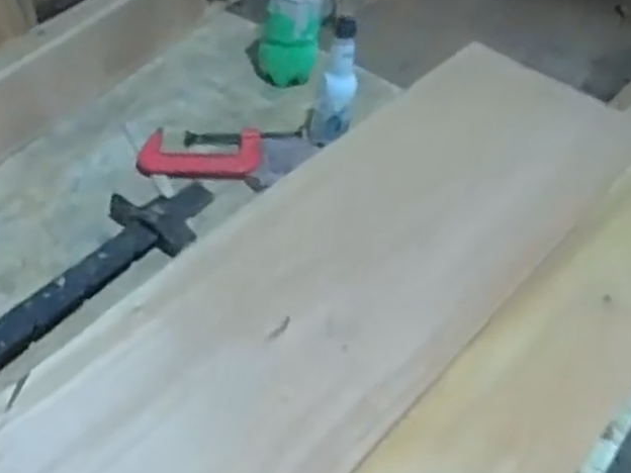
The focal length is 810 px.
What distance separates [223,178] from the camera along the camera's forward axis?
109.0 centimetres

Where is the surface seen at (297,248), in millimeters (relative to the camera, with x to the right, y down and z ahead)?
(-21, 13, 907)

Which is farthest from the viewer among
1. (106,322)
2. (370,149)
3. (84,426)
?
(370,149)

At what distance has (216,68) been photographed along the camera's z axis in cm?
131.1

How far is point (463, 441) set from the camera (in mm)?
787

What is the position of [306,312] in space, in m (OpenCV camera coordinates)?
(-0.010, 0.082, 0.867)

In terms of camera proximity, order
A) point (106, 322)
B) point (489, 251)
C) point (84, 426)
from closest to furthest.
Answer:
point (84, 426) → point (106, 322) → point (489, 251)

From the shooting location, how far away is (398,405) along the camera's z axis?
2.683 ft

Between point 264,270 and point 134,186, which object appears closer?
point 264,270

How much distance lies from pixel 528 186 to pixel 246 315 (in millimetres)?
400

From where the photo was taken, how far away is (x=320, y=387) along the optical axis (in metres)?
0.82

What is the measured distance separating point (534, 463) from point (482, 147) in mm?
432

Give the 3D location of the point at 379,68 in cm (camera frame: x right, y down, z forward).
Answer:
(20.1, -53.8, 261.1)

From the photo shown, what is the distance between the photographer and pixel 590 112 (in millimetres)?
1197

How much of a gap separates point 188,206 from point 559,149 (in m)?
0.49

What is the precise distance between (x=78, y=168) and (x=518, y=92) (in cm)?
63.8

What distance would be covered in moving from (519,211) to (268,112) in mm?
407

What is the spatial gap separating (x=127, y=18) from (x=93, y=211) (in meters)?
0.33

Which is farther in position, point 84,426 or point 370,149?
point 370,149

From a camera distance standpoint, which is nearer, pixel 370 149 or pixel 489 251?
pixel 489 251

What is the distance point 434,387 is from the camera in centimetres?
83.0

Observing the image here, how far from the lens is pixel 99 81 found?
1.21 metres

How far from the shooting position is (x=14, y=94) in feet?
3.56
